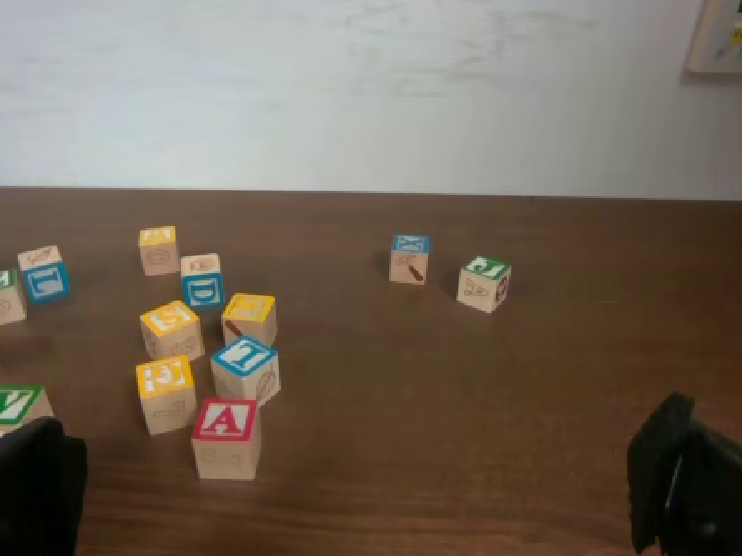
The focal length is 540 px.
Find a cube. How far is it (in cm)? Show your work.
Pixel: (227, 436)
Edges: (227, 400), (227, 478)
Size in pixels = 478 - 400 = 78 px
Actual size ≈ 4.1 cm
Depth = focal length × actual size / size in pixels = 540 × 4.1 / 78 = 28.4 cm
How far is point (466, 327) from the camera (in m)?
0.408
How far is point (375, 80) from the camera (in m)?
0.569
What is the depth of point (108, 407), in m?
0.338
